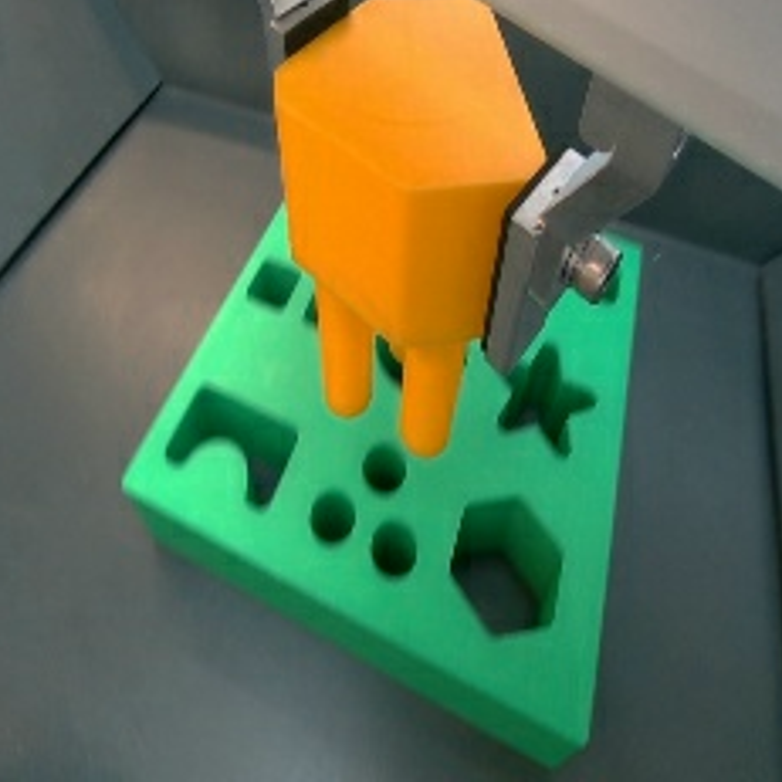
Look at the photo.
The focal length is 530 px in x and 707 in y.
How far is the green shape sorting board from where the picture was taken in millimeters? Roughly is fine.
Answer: 291 millimetres
